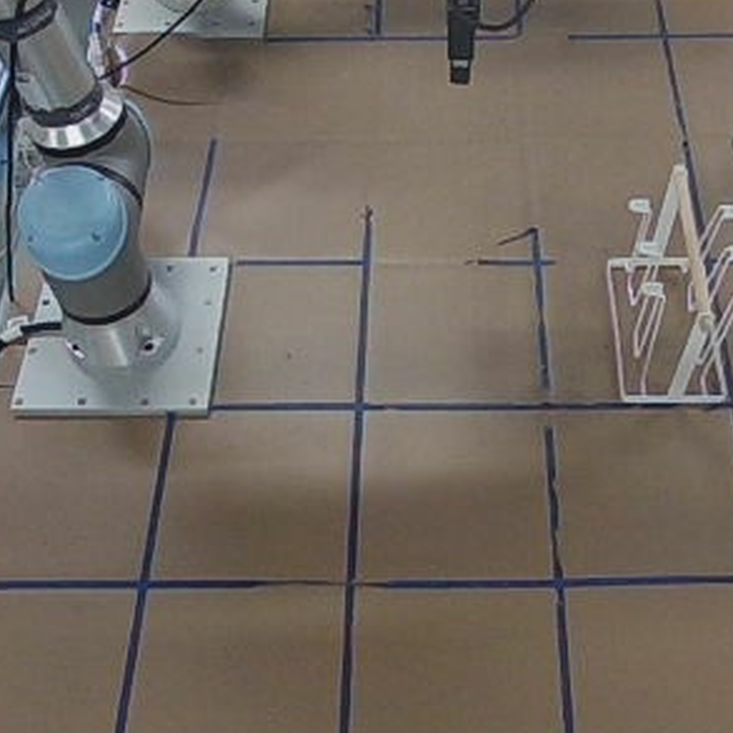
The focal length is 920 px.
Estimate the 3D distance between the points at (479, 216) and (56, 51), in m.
0.591
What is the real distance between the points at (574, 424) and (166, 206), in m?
0.684
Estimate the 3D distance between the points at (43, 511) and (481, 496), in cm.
52.7
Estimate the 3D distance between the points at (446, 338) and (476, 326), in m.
0.045
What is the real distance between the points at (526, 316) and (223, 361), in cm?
40.8
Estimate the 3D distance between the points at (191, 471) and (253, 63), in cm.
75.2
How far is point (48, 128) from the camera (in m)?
1.060
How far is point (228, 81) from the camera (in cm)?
148.7
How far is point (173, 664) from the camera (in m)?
1.016
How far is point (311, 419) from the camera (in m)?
1.172
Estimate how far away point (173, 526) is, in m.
1.099
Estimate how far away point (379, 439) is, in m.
1.155
